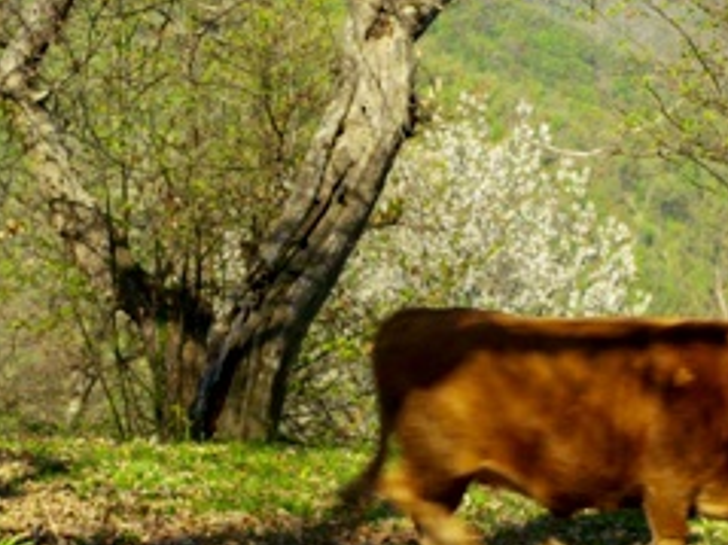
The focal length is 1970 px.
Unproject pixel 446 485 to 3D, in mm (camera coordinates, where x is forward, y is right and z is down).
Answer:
(10729, 446, 1155)

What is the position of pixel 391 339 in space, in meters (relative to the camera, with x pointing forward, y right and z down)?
(11.03, 0.15, 0.37)

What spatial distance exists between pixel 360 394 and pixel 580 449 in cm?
3098

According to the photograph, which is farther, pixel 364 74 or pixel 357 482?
pixel 364 74

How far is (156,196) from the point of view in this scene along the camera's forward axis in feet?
99.7

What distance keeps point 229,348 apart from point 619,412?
1069cm

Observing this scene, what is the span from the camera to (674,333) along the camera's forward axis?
1075 cm

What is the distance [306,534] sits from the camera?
1259cm

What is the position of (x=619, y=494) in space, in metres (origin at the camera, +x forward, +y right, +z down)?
(10.78, 1.39, 1.21)

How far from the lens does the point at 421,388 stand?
35.5ft

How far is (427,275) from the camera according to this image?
4632 centimetres

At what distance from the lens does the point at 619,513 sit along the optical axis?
13797 mm

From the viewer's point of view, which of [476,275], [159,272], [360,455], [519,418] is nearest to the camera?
[519,418]

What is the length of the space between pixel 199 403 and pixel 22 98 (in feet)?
12.8

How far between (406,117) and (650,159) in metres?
3.36

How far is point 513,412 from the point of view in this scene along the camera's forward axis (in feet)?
35.1

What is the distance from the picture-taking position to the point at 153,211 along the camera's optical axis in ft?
100

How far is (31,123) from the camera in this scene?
72.3 feet

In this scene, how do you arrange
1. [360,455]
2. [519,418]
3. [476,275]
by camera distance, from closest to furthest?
[519,418], [360,455], [476,275]

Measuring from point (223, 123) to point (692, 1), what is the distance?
1186 centimetres

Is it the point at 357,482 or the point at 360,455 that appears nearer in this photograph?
the point at 357,482

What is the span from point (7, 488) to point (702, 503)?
523cm

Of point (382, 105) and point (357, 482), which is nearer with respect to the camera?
point (357, 482)
